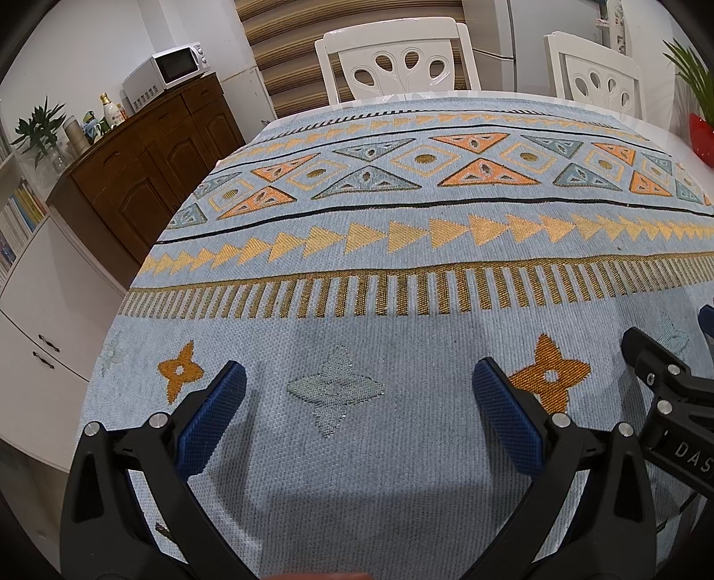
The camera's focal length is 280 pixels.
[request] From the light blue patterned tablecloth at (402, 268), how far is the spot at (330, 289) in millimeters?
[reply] Around 42 mm.
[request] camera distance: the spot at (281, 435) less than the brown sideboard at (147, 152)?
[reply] Yes.
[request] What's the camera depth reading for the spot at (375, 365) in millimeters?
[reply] Around 121 mm.
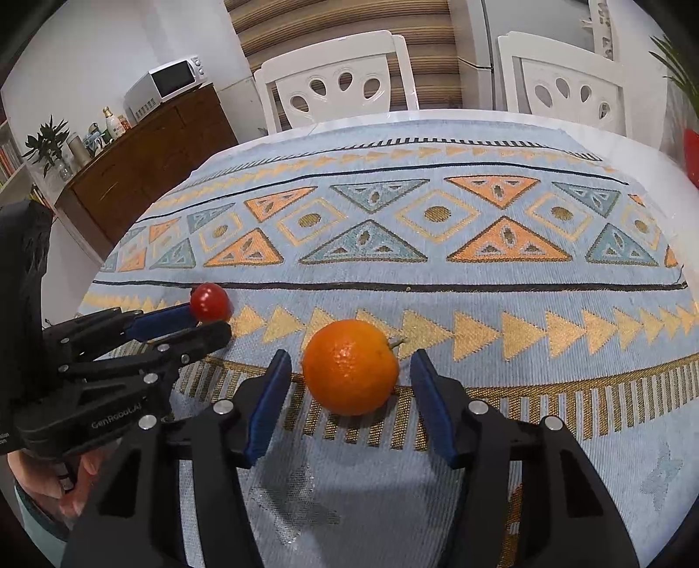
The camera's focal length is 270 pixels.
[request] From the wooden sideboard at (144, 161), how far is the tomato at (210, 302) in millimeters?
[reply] Around 1343 mm.
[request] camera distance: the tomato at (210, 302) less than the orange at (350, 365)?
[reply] No.
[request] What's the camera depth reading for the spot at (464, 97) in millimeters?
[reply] Around 1031 mm.
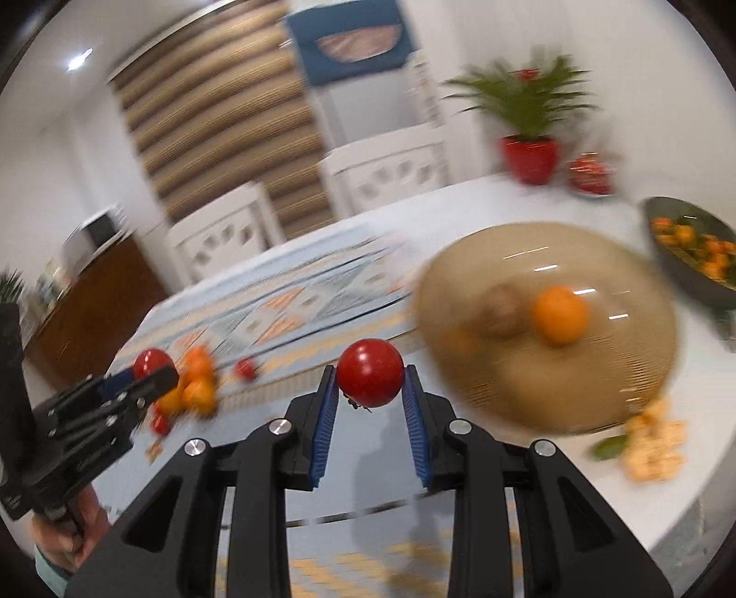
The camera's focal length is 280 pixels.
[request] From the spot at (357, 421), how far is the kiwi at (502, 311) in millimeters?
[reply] Around 170 mm.
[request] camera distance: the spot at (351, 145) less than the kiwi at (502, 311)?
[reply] No.
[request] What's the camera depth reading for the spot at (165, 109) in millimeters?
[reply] Around 1197 mm.
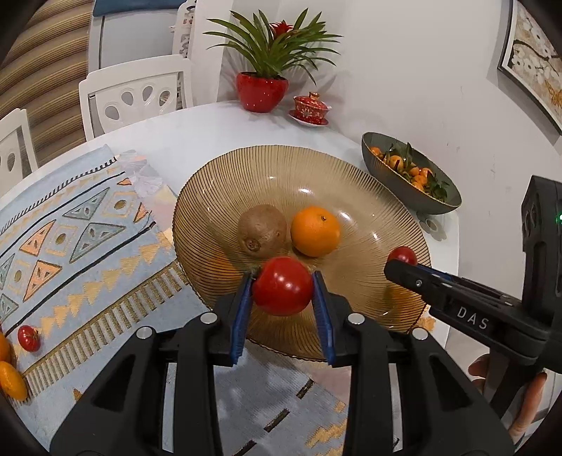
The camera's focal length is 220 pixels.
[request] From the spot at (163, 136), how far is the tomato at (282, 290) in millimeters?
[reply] Around 442 mm.
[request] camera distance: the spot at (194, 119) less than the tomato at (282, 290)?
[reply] No.
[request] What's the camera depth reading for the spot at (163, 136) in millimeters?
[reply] Around 389 mm.
